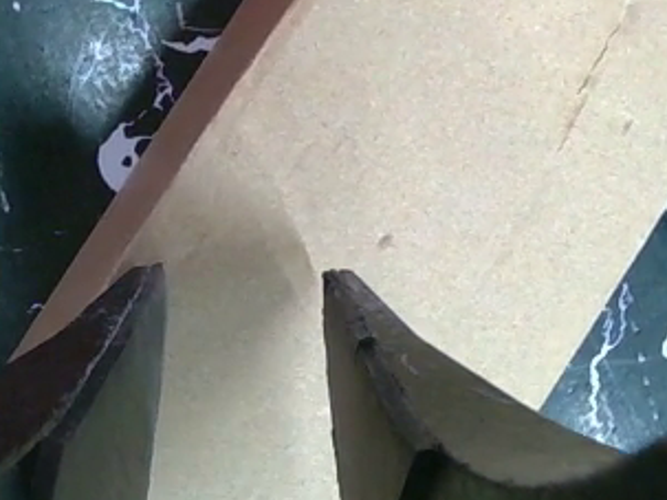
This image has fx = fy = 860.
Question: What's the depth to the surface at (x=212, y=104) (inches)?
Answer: 6.0

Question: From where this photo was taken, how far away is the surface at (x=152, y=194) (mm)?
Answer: 153

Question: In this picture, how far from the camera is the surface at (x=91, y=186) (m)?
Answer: 0.190

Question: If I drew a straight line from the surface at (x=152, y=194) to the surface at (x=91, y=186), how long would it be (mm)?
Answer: 44

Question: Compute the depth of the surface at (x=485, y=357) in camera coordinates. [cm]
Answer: 17.9

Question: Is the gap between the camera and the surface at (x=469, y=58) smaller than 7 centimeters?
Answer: Nope

